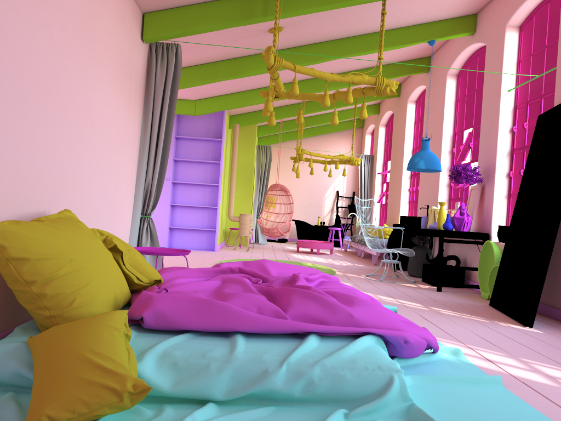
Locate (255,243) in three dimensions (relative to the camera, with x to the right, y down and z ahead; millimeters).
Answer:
(-707, 749, 13484)

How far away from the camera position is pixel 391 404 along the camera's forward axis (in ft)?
7.33

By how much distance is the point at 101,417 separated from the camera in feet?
6.04

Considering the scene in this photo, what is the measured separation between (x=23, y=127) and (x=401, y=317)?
8.59 feet

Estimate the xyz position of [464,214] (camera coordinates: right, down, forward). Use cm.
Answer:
(250, -3, 659)

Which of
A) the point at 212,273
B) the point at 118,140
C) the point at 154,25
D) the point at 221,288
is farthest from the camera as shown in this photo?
the point at 154,25

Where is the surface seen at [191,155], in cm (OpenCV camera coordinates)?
(-189, -127, 1029)

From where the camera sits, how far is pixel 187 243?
10305 mm

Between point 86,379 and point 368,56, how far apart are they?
7.91m

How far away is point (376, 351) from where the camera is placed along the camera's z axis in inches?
99.3

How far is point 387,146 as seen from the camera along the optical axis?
522 inches

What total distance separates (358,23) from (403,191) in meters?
4.86

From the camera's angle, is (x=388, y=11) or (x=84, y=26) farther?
(x=388, y=11)

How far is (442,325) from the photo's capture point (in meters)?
4.28

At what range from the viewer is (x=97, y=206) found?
13.8 ft

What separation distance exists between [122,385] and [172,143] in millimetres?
8604

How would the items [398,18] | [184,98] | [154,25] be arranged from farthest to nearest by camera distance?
1. [184,98]
2. [398,18]
3. [154,25]

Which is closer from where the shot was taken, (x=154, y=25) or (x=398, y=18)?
(x=154, y=25)

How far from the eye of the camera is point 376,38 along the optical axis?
24.1ft

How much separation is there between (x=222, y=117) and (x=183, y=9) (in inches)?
200

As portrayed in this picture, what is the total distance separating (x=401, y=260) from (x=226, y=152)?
4.72m

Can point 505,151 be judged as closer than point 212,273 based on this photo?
No

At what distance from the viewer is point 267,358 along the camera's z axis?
231 centimetres
